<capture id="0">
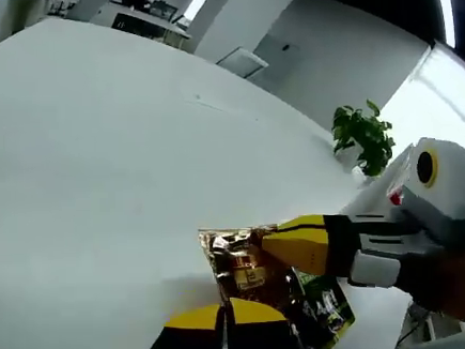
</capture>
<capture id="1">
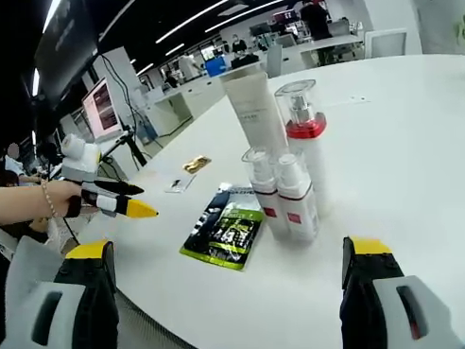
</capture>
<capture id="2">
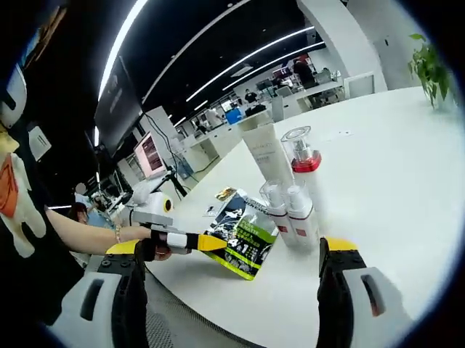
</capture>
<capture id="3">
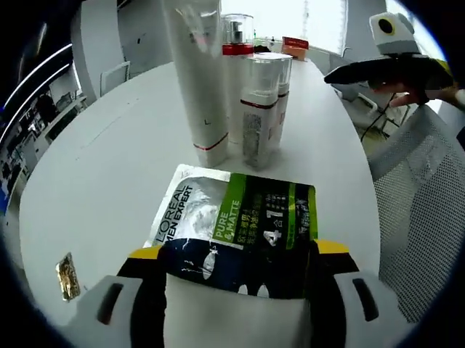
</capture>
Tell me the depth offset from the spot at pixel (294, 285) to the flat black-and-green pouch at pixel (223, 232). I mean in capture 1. about 10.5 cm
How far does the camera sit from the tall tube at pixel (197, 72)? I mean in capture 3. about 9.7 cm
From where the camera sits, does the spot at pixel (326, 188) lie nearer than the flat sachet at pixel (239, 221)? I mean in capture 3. no
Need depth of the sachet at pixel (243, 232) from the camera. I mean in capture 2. about 26.0 cm
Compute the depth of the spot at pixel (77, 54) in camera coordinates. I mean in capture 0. about 34.4 cm
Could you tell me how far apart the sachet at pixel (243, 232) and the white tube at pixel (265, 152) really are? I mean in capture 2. about 14.4 cm
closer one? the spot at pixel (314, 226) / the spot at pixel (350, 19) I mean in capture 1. the spot at pixel (314, 226)
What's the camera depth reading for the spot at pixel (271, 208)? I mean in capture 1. about 21.4 cm
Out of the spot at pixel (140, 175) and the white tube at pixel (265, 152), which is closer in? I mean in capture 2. the white tube at pixel (265, 152)
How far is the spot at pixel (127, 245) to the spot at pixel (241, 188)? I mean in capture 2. about 44.1 cm
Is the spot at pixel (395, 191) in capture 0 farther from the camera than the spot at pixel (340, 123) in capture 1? no
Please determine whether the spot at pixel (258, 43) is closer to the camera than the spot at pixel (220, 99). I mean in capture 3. no
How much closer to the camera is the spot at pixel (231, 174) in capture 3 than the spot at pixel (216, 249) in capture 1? 10.8 cm
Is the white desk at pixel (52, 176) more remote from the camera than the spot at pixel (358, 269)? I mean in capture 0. yes
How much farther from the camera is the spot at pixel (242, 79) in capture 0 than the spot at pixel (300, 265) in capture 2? 87.3 cm
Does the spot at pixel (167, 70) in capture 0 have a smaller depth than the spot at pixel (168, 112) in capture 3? no
